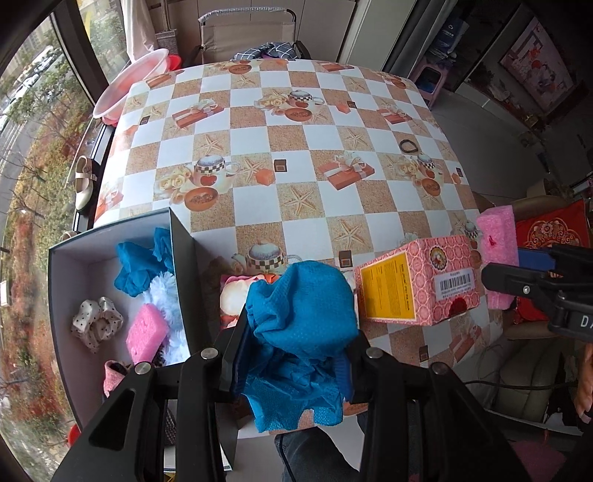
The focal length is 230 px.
Distance of the spot at column 166, row 170 from camera < 48 centimetres? (yes/no)
Answer: yes
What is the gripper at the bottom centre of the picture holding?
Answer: It is holding a crumpled blue cloth.
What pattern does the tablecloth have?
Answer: Brown and white checks with printed pictures
whether the bunched blue rag at pixel column 300, row 315 is farther from the viewer than the crumpled blue cloth at pixel column 138, row 265
(yes/no)
Answer: no
What is the depth value of the spot at column 411, row 396? No need to be exact. Answer in a sentence.
Answer: By my estimate, the spot at column 411, row 396 is 6 centimetres from the camera.
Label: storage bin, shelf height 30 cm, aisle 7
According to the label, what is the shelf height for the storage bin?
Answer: 30 cm
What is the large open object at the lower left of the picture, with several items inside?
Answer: A grey storage box
So how far away from us is the spot at column 280, row 394 in this picture? No need to be exact. Answer in a sentence.
Answer: The spot at column 280, row 394 lies at roughly 10 centimetres from the camera.
